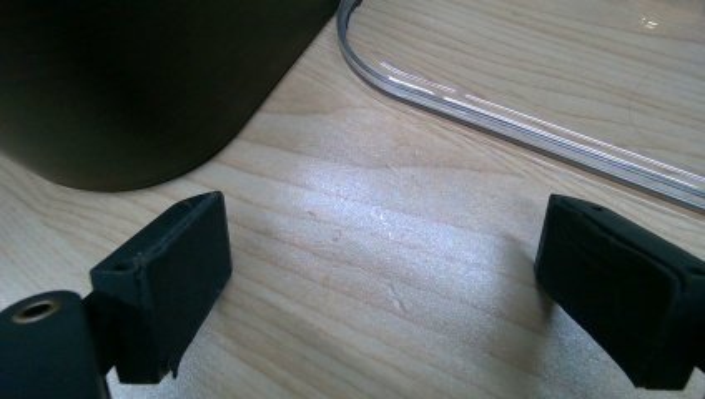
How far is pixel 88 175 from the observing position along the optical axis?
3.94 inches

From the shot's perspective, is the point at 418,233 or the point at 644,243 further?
the point at 418,233

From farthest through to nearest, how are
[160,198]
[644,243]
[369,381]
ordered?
[160,198] → [369,381] → [644,243]

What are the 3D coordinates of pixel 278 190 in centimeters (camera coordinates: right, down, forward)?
(-2.2, -0.3, 11.0)

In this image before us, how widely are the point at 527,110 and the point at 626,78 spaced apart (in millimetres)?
42

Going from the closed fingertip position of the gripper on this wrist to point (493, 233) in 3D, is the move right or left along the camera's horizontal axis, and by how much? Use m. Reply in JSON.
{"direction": "right", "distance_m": 0.032}

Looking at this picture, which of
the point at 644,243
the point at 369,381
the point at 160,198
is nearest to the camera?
the point at 644,243

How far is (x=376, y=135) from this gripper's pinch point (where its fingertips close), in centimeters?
3.0

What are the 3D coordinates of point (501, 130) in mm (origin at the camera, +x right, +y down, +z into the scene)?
(49, -23, 118)

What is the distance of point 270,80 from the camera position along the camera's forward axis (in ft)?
0.404

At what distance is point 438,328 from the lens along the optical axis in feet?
0.303

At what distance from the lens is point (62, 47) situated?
0.232 ft

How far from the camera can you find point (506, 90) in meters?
0.127

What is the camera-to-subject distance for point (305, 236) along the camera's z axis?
0.103 metres

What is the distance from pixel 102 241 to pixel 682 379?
5.33 inches

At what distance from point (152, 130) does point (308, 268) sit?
55 millimetres

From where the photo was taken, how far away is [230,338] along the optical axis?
9.1 centimetres

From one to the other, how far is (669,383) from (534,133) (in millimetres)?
77

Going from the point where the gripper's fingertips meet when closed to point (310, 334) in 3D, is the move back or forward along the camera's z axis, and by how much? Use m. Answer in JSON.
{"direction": "back", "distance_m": 0.021}

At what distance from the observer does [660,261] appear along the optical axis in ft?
0.199

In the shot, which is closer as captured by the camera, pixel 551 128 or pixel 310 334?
pixel 310 334

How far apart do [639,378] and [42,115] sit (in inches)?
5.20

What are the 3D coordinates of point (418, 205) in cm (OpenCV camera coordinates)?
(2.0, 0.1, 10.8)

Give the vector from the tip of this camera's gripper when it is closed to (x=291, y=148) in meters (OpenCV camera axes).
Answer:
(-0.028, -0.025, 0.004)

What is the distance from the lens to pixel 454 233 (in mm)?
104

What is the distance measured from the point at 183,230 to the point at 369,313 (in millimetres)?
50
